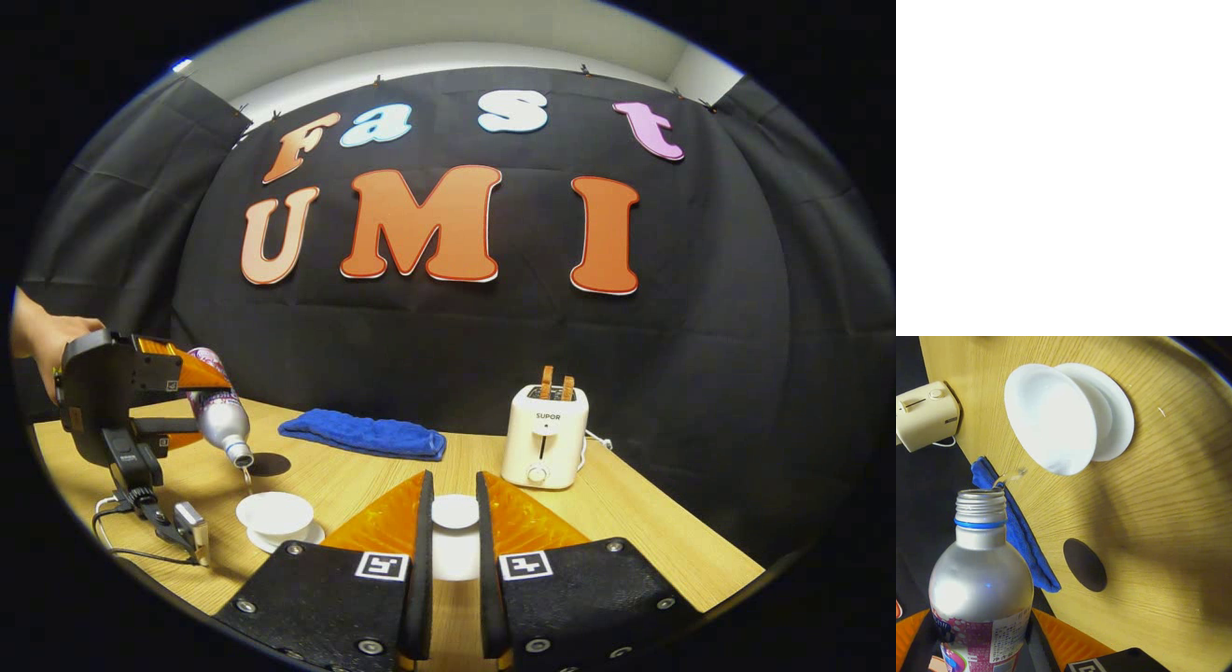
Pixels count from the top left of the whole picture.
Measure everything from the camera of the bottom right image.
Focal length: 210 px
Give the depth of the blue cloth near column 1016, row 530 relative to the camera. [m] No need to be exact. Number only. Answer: 0.41
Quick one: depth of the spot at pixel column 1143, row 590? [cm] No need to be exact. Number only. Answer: 20
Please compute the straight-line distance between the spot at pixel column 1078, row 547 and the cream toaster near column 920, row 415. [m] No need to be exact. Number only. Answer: 0.41
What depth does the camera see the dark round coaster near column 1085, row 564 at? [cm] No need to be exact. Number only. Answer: 29
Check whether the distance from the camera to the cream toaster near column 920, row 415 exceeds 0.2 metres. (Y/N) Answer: Y
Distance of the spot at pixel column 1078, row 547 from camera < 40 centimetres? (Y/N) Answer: Y
